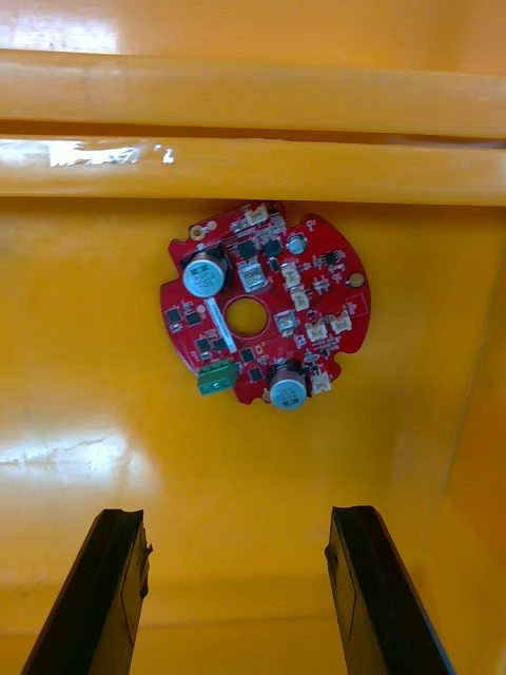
> Is the width of the capacitor located at column 202, row 275 above 30 millimetres? Yes or no?
No
